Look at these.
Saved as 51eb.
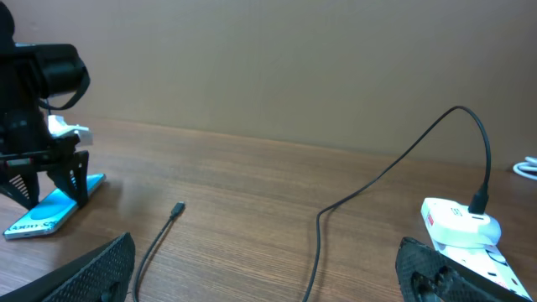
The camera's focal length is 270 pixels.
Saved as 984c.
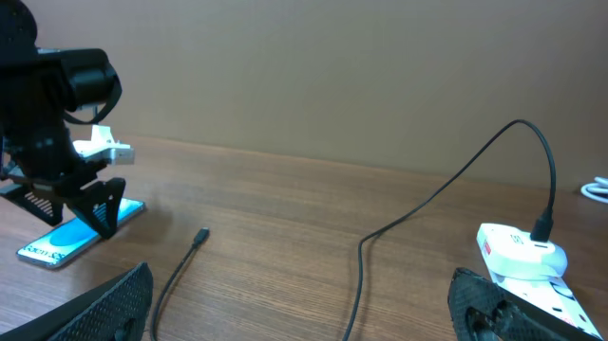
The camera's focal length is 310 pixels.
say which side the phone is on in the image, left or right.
left
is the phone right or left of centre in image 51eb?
left
